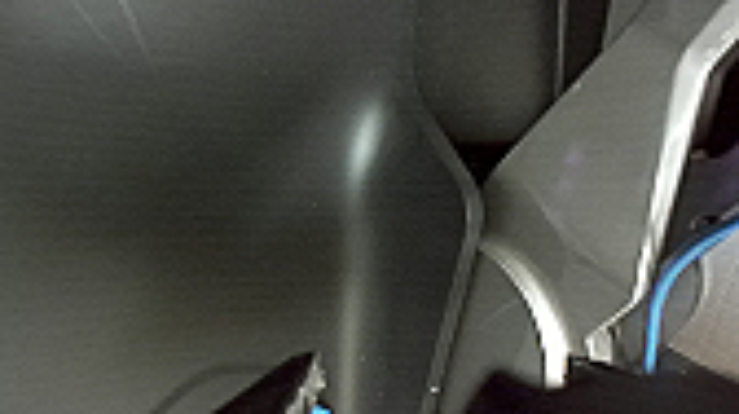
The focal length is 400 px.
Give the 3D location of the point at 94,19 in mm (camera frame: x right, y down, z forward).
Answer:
(-75, -55, 108)

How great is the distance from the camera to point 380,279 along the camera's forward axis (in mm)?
186

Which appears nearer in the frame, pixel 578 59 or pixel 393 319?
pixel 393 319

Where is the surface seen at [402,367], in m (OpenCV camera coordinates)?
(0.019, 0.075, 0.198)

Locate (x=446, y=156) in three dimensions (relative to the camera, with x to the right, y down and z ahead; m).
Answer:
(0.035, -0.027, 0.170)

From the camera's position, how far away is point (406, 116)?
6.84 inches

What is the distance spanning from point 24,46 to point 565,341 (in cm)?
20.3

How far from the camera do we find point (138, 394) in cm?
14.3

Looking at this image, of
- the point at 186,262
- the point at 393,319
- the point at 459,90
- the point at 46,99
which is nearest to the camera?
the point at 46,99

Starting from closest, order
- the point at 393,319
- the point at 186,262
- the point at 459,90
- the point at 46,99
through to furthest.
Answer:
the point at 46,99, the point at 186,262, the point at 393,319, the point at 459,90

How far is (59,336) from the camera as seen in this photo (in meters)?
0.123

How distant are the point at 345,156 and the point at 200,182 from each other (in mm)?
61

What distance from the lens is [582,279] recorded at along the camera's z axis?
156 millimetres

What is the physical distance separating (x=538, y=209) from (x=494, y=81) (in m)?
0.139

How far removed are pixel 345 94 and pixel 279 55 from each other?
33mm

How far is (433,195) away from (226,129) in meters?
0.087

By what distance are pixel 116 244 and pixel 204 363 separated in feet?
0.197

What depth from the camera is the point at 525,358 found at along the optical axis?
172mm

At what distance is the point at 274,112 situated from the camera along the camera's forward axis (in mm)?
147

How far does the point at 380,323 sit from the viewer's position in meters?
0.193

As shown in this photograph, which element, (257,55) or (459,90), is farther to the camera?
(459,90)

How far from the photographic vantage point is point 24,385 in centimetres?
12.1

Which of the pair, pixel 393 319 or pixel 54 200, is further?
pixel 393 319
